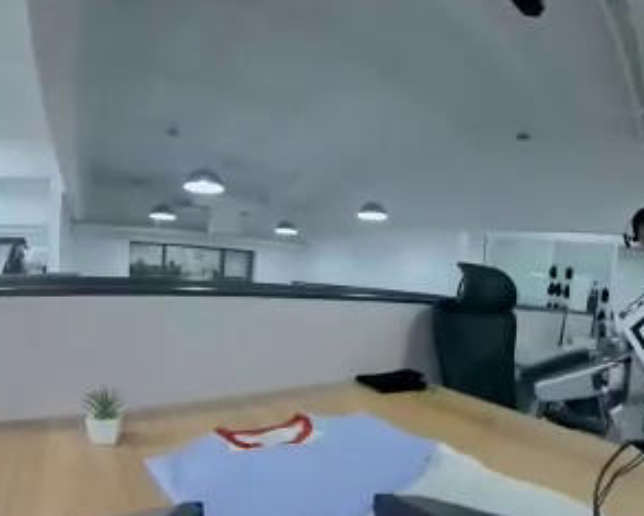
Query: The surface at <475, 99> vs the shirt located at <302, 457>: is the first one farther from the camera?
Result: yes
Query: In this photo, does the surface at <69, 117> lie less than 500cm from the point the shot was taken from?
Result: yes
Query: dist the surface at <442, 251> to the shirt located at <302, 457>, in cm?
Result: ~622.3cm
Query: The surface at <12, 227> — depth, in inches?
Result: ~139.3in
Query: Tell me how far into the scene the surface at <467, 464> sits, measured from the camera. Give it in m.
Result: ~0.442m
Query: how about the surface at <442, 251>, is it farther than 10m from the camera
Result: no
